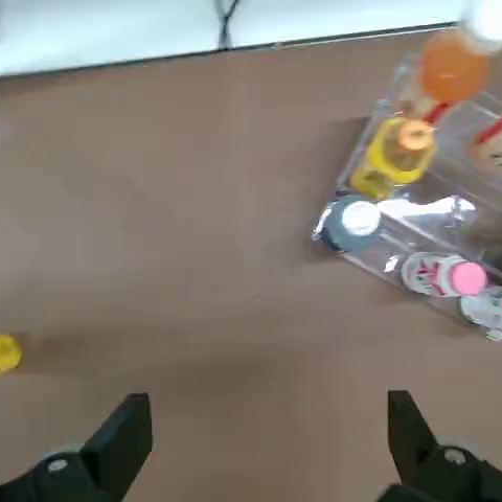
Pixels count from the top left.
| the small white-and-red bottle near x=434, y=274 along-axis offset from the fingertips (cm) | 37.0 |
| fingertip-to-small white-and-red bottle near x=434, y=274 lateral offset (cm; count right as positive) | 18.8 |
